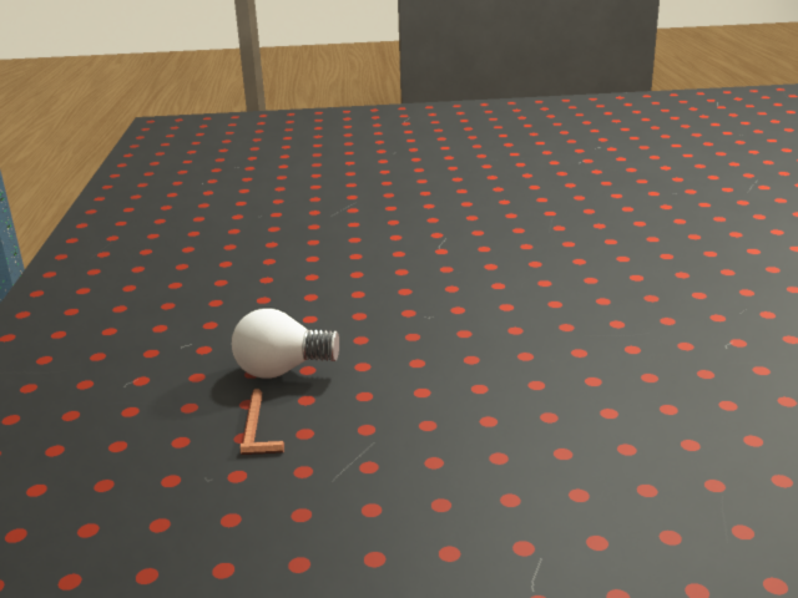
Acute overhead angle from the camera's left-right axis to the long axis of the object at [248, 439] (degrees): 88°
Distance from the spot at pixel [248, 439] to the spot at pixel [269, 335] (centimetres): 6 centimetres
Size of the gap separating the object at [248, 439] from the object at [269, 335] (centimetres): 1 centimetre
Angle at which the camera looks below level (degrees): 27°
